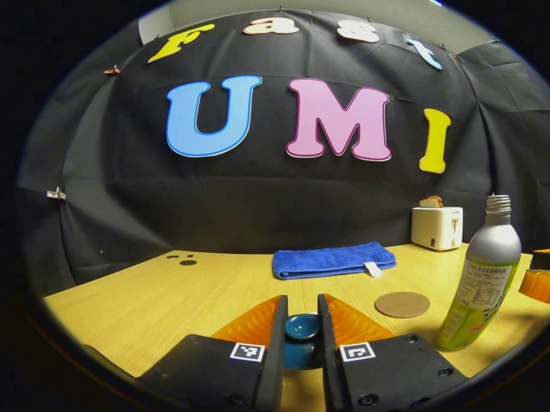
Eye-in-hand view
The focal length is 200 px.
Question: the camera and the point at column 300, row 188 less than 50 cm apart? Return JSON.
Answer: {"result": false}

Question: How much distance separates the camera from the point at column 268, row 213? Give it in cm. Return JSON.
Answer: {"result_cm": 62.4}

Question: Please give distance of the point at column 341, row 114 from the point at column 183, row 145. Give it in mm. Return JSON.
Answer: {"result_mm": 526}

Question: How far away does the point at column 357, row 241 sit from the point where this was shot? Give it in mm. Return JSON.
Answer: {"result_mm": 646}

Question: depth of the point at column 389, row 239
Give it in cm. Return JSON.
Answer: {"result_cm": 64.6}

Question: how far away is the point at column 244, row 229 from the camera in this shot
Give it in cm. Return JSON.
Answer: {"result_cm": 63.7}

